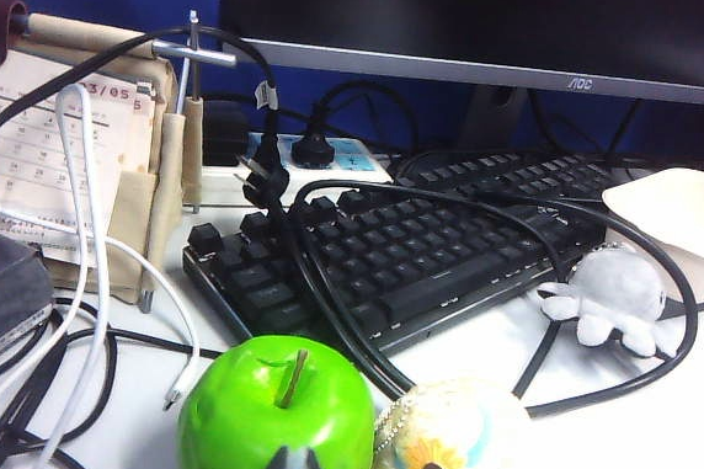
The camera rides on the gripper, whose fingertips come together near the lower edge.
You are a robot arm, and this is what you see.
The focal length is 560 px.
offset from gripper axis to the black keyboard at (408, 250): Right 0.047 meters, down 0.122 meters
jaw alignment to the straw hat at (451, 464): Right 0.048 meters, down 0.108 meters
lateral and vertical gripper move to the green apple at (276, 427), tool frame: Left 0.019 meters, down 0.082 meters
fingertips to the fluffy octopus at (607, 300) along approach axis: 0.227 meters
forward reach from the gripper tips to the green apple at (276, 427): 0.080 meters
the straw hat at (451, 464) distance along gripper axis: 0.085 meters
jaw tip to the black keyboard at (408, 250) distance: 0.304 meters
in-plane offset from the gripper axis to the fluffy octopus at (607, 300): Right 0.170 meters, down 0.131 meters
